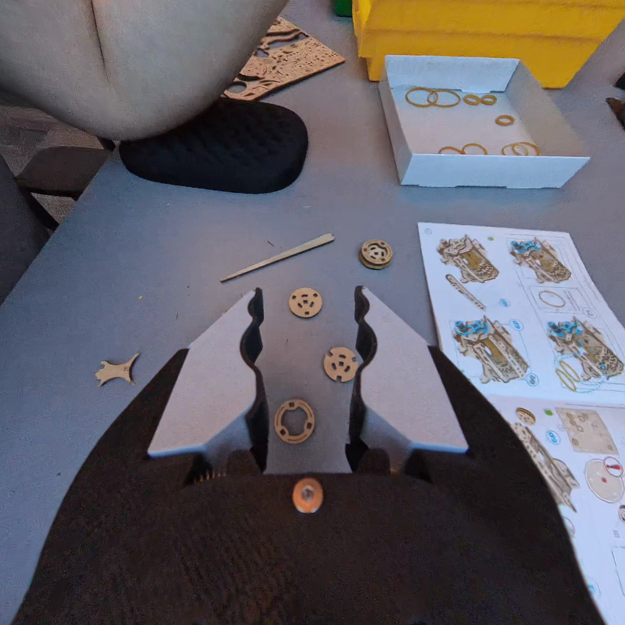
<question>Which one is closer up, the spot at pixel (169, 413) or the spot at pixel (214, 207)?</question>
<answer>spot at pixel (169, 413)</answer>
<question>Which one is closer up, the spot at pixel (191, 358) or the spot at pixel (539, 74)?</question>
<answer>spot at pixel (191, 358)</answer>
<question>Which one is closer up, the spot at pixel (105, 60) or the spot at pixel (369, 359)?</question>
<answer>spot at pixel (369, 359)</answer>
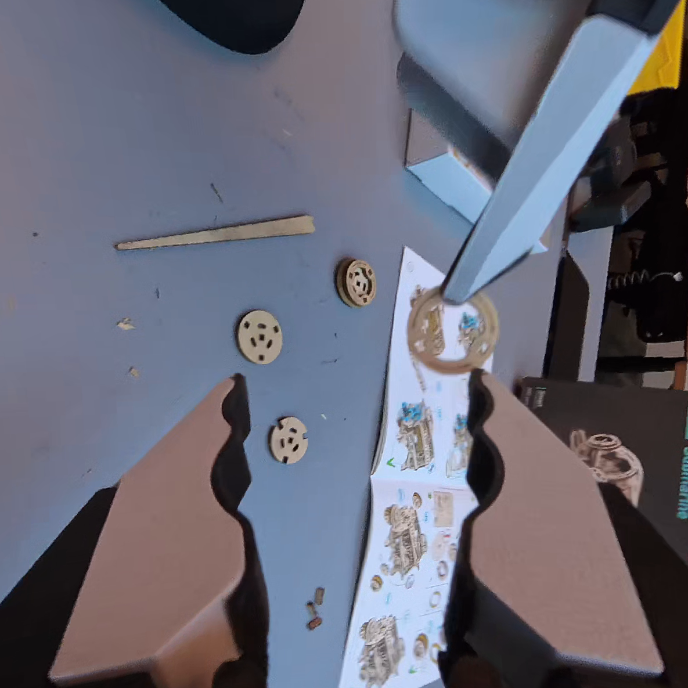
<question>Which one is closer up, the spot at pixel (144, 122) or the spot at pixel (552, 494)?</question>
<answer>spot at pixel (552, 494)</answer>
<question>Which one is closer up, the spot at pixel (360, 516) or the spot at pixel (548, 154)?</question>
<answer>spot at pixel (548, 154)</answer>
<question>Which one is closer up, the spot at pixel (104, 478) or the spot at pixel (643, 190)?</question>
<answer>spot at pixel (104, 478)</answer>
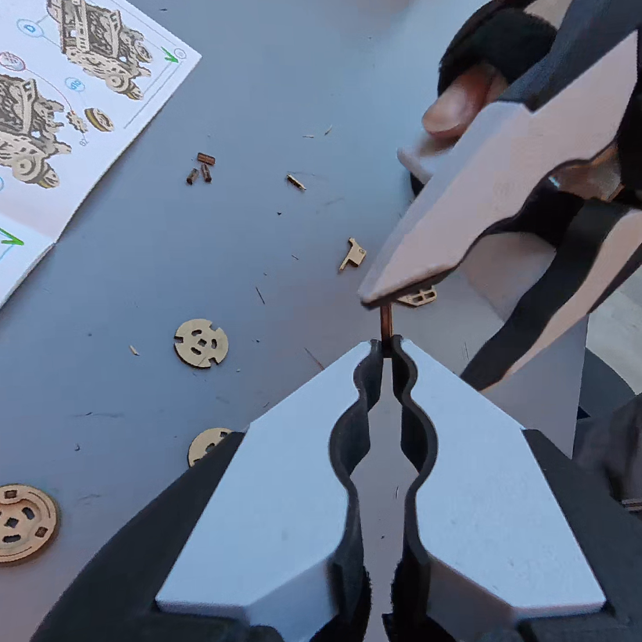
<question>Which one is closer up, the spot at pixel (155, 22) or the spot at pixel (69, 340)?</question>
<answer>spot at pixel (69, 340)</answer>
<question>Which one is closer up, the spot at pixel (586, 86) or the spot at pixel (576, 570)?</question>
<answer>spot at pixel (576, 570)</answer>
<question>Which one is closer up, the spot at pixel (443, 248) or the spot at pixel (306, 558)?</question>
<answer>spot at pixel (306, 558)</answer>
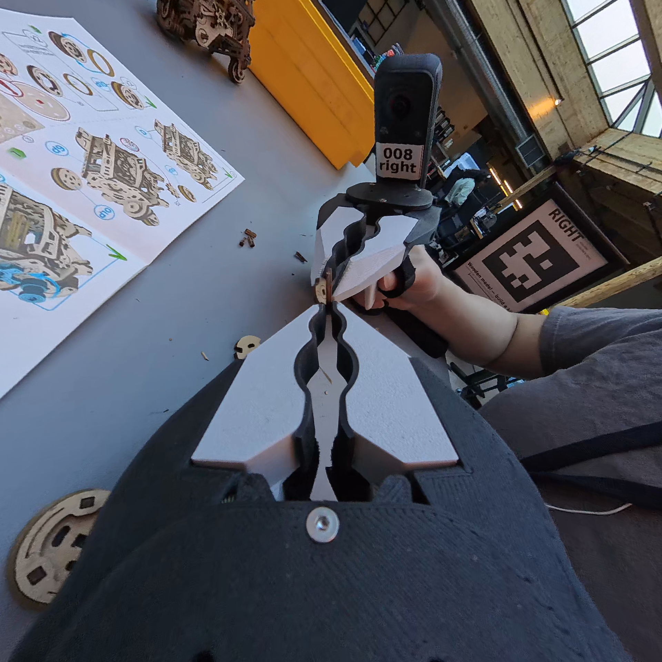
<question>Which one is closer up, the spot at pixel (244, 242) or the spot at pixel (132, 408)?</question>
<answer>spot at pixel (132, 408)</answer>
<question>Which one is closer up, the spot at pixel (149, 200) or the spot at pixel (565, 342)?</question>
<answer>spot at pixel (149, 200)</answer>
